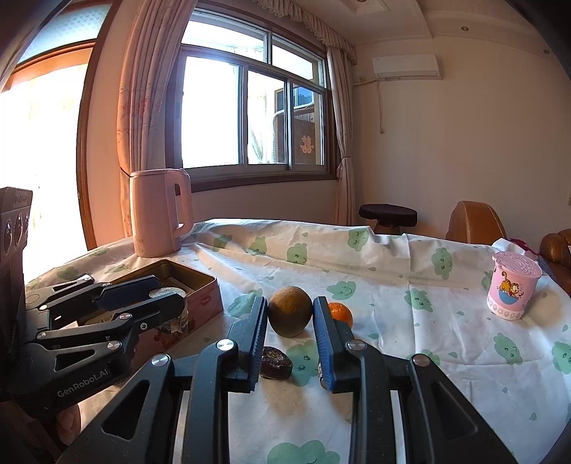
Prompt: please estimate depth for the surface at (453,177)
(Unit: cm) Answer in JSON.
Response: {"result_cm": 171}

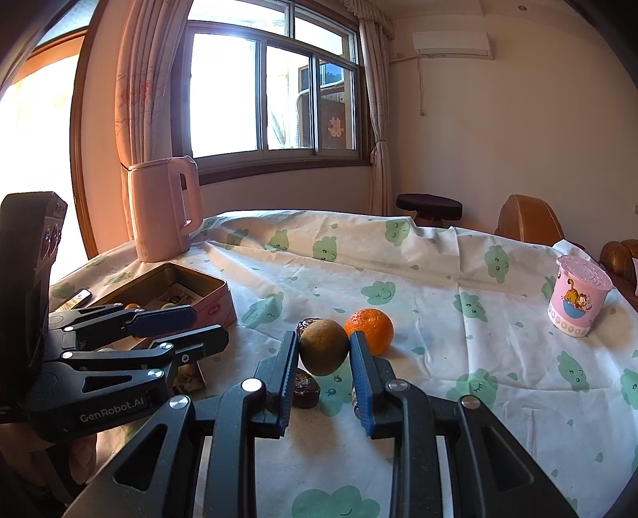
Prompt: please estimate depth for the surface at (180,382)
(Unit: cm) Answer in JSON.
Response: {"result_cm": 16}

